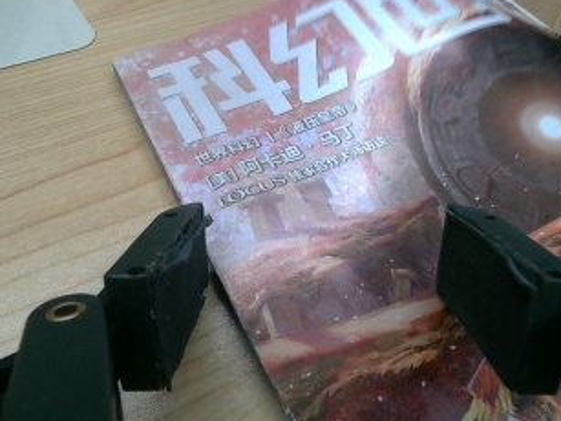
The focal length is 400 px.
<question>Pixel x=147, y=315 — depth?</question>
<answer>I'd say 0.07 m.</answer>
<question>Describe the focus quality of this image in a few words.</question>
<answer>Slightly soft and grainy</answer>
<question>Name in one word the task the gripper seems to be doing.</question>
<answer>Grasping</answer>
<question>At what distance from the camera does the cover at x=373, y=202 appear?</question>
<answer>0.12 m, roughly.</answer>
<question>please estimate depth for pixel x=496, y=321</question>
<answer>I'd say 0.07 m.</answer>
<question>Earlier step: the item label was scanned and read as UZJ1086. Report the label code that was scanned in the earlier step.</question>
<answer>The scanned label code was UZJ1086.</answer>
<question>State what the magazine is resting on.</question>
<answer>The magazine is resting on a light wood-grain surface.</answer>
